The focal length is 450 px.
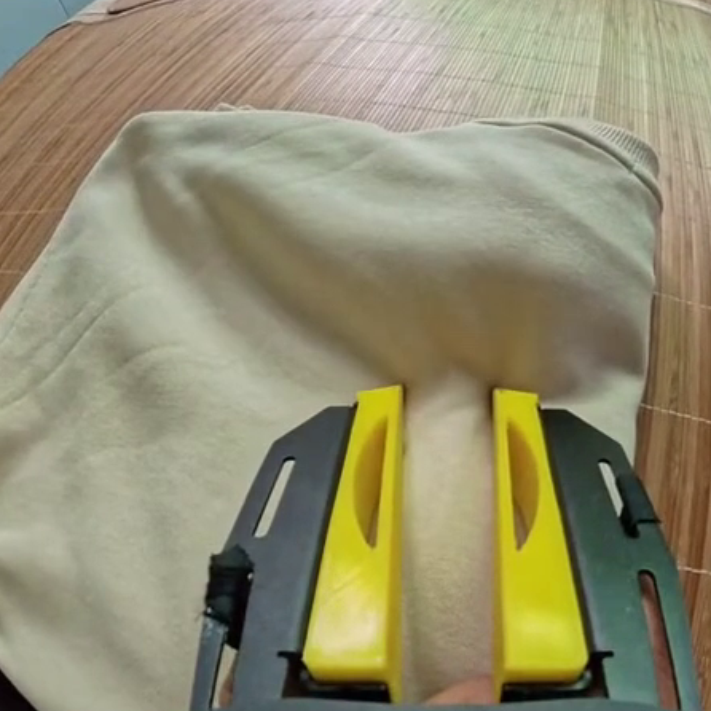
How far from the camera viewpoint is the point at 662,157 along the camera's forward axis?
247 mm

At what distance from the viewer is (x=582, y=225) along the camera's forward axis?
14.9cm

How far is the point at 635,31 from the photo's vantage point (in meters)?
0.342

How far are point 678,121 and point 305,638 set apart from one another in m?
0.401

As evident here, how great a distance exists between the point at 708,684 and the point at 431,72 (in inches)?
16.92

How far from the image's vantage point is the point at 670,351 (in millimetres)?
182

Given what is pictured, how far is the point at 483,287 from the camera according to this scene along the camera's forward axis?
0.148 m

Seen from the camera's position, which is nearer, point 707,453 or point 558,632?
point 558,632

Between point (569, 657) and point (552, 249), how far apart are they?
132mm

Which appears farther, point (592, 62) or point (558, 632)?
point (592, 62)

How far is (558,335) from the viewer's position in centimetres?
14.1

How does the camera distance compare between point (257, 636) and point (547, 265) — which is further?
point (547, 265)

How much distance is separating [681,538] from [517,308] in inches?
4.75

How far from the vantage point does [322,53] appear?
1.214 ft

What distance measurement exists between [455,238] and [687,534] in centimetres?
15.5

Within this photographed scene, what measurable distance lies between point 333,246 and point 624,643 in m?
0.154

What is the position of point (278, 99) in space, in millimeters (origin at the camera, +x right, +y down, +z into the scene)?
(-70, -208, 336)

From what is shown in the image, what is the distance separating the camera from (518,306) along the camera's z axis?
14.4 cm

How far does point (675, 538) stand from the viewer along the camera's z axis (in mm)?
140

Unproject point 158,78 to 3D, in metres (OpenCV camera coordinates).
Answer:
(-0.226, -0.302, 0.424)

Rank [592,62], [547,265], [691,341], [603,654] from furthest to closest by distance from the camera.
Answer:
[592,62] → [691,341] → [547,265] → [603,654]

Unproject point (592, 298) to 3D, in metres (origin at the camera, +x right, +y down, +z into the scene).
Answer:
(0.082, -0.022, 0.141)

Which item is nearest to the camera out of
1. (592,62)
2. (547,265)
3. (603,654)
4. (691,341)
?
(603,654)
